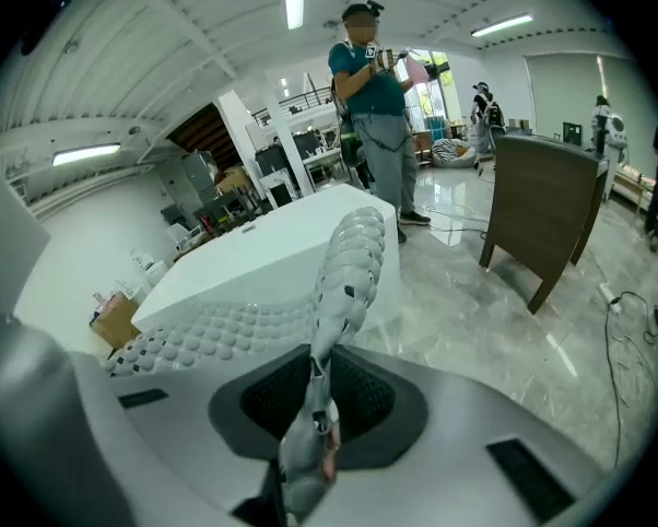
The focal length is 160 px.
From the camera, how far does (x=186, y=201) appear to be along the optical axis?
388.2cm

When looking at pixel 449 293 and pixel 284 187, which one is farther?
pixel 284 187

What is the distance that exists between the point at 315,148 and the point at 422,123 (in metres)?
2.404

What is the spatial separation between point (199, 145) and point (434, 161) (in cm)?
552.2

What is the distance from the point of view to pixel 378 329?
31.49 inches

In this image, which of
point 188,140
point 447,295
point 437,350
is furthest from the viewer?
point 188,140

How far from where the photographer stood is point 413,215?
1.447m

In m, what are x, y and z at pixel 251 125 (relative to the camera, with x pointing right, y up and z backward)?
(-1.995, 3.674, -3.344)

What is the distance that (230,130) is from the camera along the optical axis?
2.368 metres

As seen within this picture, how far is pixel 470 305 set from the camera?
0.725 m

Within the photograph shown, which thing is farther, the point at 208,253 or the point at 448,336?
the point at 208,253

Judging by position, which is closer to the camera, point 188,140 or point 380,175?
point 380,175

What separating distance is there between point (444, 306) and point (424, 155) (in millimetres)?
3984

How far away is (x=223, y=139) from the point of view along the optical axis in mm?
3124

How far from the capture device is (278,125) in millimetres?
2372

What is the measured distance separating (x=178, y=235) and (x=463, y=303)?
4.157 meters

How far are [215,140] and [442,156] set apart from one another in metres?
5.278

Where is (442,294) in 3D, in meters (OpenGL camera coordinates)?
(0.648, -0.177, -0.839)

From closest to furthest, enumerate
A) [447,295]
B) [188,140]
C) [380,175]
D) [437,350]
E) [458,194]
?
[437,350] < [447,295] < [380,175] < [458,194] < [188,140]

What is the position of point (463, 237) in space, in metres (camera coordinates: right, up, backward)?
(1.104, 0.209, -1.139)

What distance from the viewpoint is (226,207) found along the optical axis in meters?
2.891

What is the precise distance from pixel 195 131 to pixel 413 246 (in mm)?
4855

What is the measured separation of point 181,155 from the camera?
3344 mm
